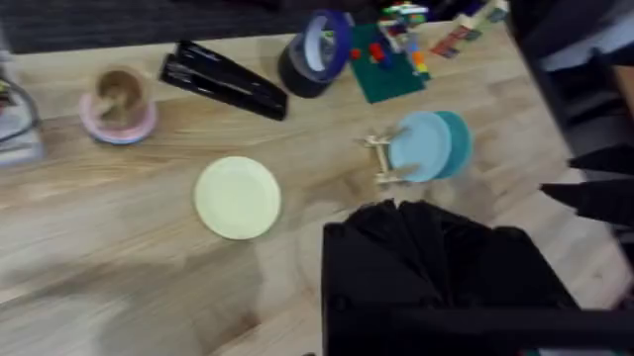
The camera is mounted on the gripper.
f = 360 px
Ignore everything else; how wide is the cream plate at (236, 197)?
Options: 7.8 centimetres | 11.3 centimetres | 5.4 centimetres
11.3 centimetres
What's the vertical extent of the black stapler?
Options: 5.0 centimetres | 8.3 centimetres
5.0 centimetres
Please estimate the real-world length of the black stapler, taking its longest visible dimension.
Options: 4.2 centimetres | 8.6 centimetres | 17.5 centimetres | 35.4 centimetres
17.5 centimetres
